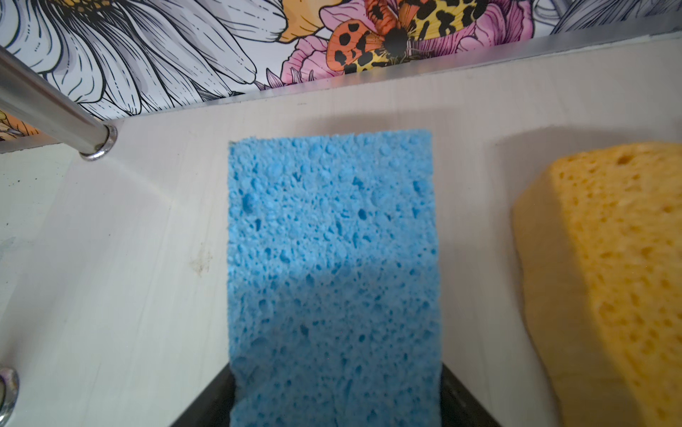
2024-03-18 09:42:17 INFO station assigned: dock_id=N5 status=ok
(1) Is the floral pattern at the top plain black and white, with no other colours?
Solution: No, it also has pink, orange and yellow in it.
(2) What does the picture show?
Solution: A gripper's dark fingers are at a flat, porous rectangular item above a pale surface, with another porous block to the right and a floral pattern behind.
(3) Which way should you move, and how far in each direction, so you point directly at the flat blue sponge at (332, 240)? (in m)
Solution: 0.001 metres to the right, 0.048 metres up
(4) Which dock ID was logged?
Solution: The logged dock ID is N5.
